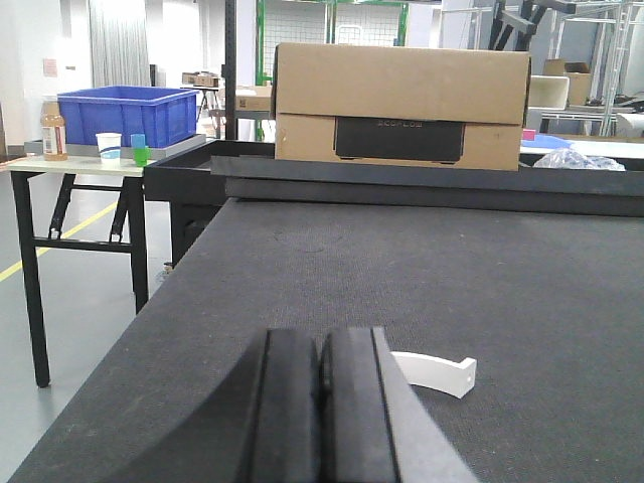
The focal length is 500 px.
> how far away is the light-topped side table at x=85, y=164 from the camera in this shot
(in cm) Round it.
136cm.
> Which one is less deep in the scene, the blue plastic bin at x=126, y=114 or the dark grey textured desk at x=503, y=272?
The dark grey textured desk.
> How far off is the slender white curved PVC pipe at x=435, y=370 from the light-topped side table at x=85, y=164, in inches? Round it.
48in.
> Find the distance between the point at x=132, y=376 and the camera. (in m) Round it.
0.41m.
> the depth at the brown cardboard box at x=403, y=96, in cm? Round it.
91cm.
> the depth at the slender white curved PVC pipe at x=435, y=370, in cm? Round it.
40cm.
